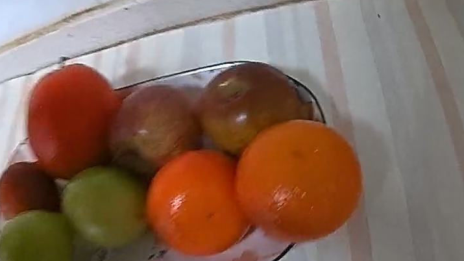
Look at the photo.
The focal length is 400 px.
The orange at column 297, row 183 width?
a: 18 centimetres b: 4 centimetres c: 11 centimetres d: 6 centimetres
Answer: d
